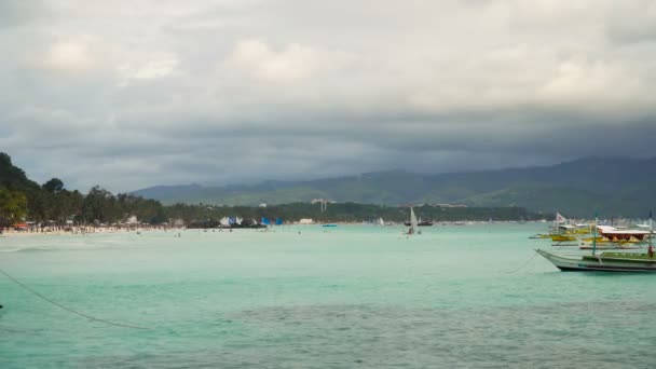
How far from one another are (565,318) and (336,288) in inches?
1095

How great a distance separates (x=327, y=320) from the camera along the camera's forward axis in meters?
48.9

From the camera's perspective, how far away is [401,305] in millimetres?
57031

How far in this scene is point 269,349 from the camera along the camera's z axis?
1531 inches

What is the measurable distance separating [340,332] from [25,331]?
19.6m

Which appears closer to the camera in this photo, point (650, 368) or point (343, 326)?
point (650, 368)

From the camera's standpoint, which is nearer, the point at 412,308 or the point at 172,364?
the point at 172,364

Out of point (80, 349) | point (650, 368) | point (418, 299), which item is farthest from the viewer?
point (418, 299)

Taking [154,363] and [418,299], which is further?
[418,299]

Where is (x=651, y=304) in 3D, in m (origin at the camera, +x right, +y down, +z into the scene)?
(24.10, 8.97, 55.84)

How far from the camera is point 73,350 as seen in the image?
131 ft

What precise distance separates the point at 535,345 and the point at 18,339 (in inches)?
1147

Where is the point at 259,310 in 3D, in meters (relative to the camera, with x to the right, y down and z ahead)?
(-5.06, 9.29, 55.34)

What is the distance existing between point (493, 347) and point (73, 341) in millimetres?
23325

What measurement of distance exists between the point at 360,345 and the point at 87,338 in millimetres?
16115

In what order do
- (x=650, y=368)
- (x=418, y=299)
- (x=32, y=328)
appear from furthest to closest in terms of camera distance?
(x=418, y=299), (x=32, y=328), (x=650, y=368)

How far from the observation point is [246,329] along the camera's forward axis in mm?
45750

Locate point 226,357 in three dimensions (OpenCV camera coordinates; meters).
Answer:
(-5.03, 8.54, 36.94)

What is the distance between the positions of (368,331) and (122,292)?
34233mm

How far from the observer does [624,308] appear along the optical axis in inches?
2133

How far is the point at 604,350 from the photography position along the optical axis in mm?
38156

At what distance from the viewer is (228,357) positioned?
36.9m

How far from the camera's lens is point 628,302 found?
57469 mm
